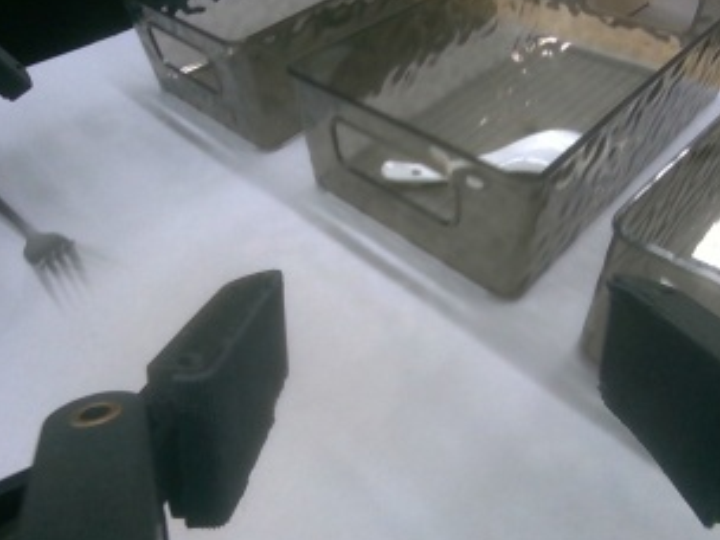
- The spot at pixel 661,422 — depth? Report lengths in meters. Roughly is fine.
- Around 0.08 metres
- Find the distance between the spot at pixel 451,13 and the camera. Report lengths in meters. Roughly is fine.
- Around 0.34 metres
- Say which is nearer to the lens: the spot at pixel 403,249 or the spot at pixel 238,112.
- The spot at pixel 403,249
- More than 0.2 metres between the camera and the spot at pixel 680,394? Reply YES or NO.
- NO
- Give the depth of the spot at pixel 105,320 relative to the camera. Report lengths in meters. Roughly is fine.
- Around 0.27 metres
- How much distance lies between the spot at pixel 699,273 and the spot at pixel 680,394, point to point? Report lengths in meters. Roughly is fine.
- Around 0.10 metres
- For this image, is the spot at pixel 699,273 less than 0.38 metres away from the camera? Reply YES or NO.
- YES
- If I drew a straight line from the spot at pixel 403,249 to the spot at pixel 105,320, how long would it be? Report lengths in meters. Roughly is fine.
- Around 0.16 metres
